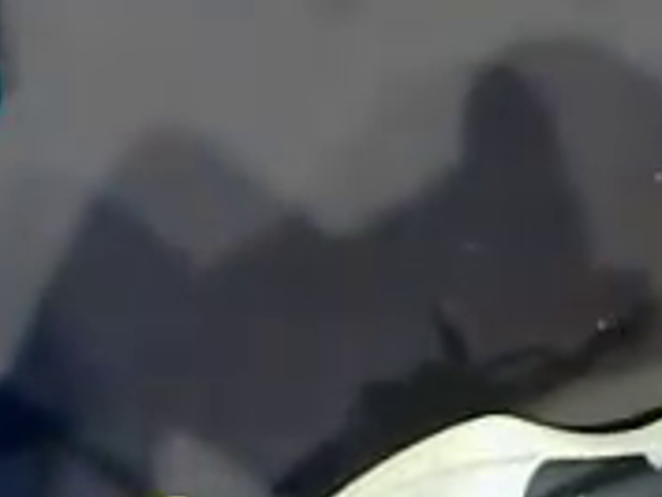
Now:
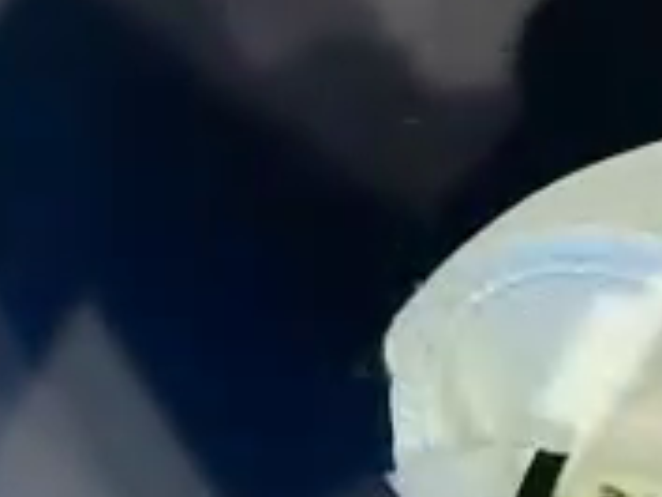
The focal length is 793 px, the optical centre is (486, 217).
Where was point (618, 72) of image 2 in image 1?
[285, 481]
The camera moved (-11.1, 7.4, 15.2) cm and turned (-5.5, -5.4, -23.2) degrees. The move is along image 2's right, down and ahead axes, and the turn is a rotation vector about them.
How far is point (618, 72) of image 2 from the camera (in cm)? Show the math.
In image 1: (285, 481)
Lens distortion: too large to triangulate
Estimated depth ≈ 16.5 cm
